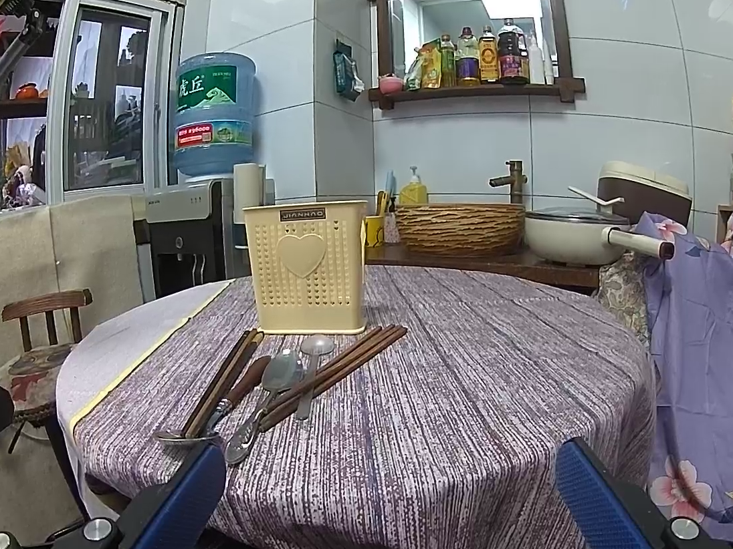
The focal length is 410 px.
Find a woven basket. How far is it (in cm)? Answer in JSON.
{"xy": [446, 230], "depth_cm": 102.7}
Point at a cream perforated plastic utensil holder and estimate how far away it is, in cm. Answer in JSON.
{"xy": [305, 250], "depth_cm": 45.2}
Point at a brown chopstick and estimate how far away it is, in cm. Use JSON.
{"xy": [375, 344], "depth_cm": 43.3}
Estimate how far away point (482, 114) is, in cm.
128.1
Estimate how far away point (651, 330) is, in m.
0.78
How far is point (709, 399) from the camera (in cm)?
65.3
